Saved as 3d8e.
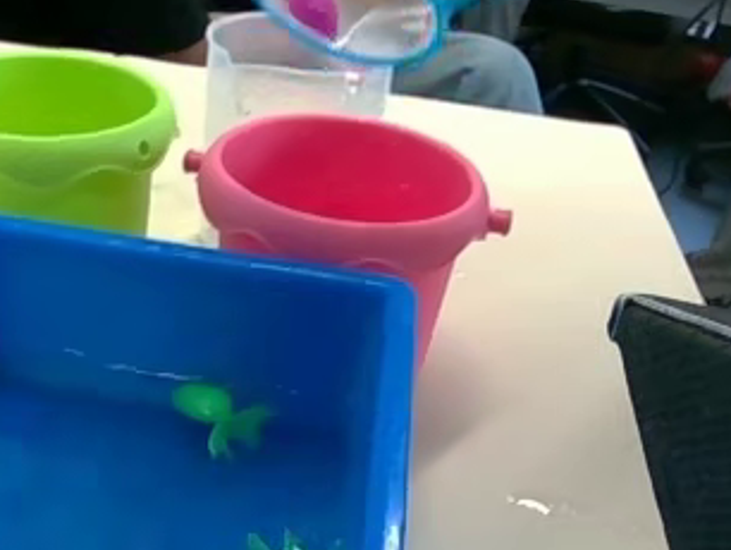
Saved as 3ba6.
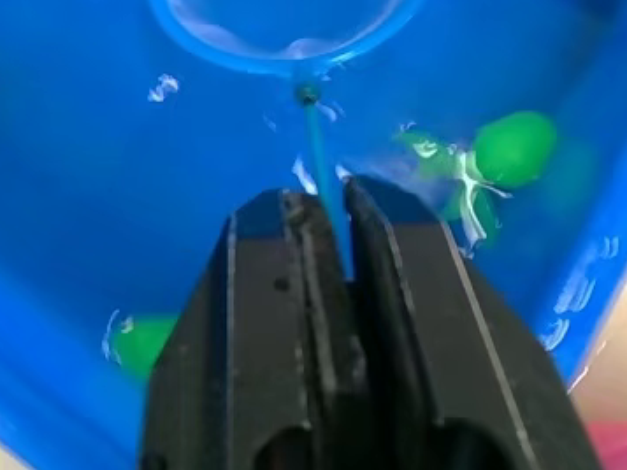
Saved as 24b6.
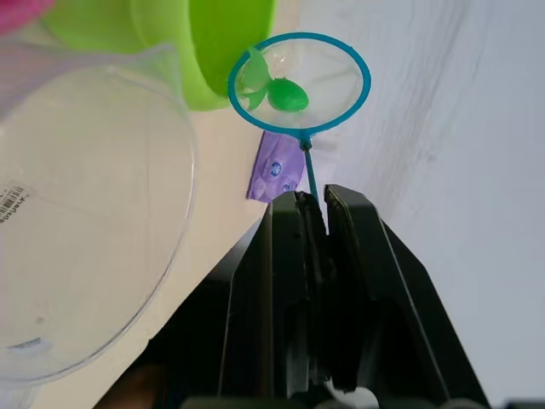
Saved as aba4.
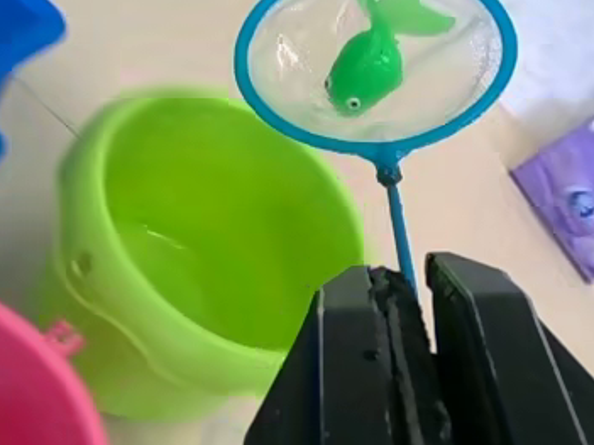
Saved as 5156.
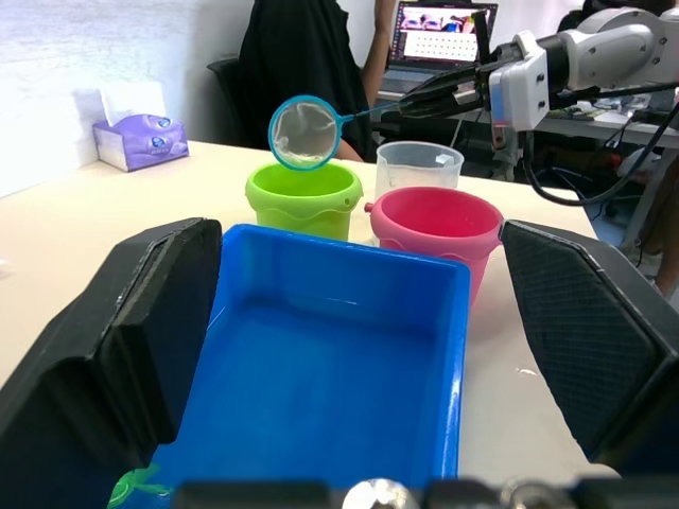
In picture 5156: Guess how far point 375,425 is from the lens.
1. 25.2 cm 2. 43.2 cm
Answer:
1. 25.2 cm
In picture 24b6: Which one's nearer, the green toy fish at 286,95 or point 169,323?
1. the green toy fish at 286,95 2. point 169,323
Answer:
2. point 169,323
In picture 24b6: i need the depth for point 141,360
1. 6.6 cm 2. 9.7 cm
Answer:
1. 6.6 cm
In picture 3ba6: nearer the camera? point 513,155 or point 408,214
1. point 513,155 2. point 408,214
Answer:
2. point 408,214
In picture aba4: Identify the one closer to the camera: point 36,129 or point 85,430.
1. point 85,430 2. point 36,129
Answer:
1. point 85,430
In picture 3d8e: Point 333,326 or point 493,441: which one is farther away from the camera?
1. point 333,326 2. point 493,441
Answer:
2. point 493,441
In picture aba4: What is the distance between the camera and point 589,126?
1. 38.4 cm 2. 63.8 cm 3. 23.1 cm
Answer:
2. 63.8 cm
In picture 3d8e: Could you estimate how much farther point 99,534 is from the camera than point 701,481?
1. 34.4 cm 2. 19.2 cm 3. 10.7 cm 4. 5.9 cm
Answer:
2. 19.2 cm
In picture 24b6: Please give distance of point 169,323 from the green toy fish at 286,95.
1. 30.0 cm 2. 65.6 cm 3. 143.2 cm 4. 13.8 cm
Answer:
4. 13.8 cm
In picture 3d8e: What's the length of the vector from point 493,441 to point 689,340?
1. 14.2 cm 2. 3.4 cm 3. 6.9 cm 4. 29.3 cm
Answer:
4. 29.3 cm
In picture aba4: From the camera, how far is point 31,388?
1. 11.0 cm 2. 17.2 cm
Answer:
2. 17.2 cm
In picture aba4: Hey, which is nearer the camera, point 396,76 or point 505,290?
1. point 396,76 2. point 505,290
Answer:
2. point 505,290
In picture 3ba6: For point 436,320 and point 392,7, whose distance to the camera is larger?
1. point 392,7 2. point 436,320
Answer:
1. point 392,7
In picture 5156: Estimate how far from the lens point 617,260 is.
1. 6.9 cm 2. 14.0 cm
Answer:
1. 6.9 cm
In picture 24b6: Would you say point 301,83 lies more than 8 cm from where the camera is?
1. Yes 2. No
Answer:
1. Yes
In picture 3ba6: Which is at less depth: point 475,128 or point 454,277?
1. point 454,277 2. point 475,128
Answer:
1. point 454,277
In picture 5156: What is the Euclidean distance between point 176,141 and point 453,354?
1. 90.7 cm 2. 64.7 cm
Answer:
2. 64.7 cm
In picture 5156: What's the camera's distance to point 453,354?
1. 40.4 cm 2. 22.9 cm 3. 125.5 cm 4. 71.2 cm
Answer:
2. 22.9 cm
